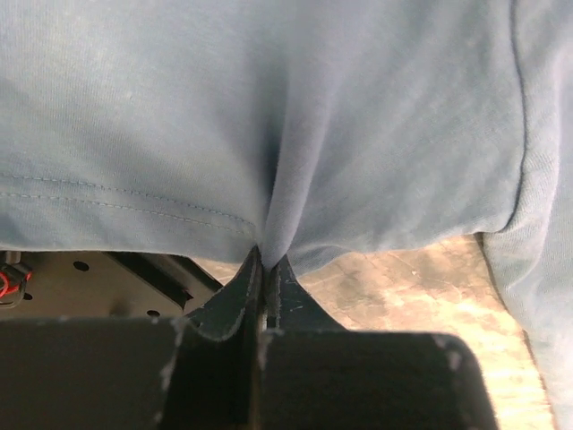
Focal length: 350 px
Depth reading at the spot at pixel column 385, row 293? about 0.170 m
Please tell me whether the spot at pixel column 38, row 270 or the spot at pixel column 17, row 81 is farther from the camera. the spot at pixel column 38, row 270
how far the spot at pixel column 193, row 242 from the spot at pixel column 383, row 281 about 0.088 m
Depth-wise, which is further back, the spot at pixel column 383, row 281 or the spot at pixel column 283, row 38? the spot at pixel column 383, row 281
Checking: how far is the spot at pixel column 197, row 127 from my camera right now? about 0.113 m
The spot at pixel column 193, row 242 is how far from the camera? about 0.143 m
